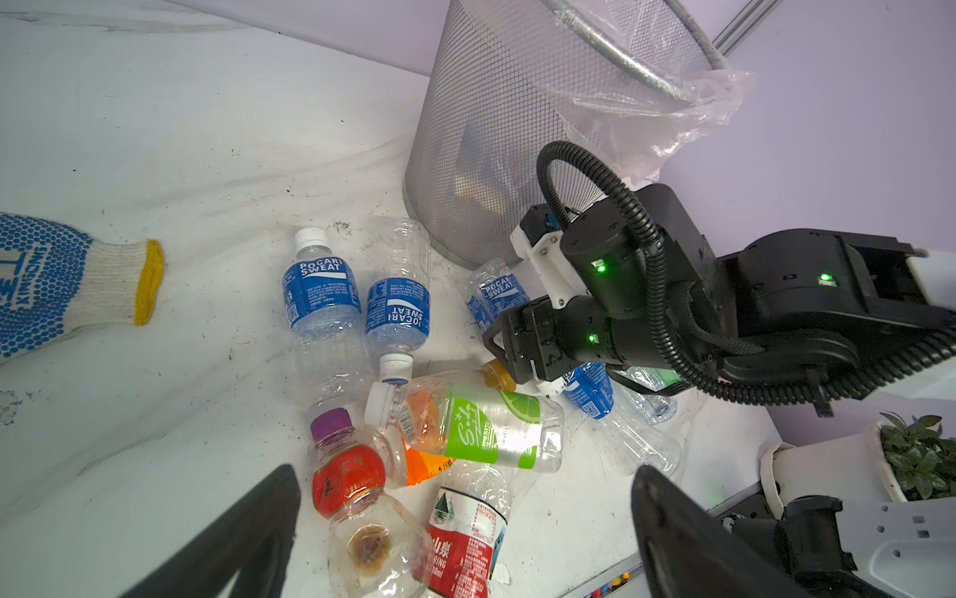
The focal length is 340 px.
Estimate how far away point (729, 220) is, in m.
0.709
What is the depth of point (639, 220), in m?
0.168
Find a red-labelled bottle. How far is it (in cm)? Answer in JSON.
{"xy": [466, 543], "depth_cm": 26.4}
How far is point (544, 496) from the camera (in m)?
0.364
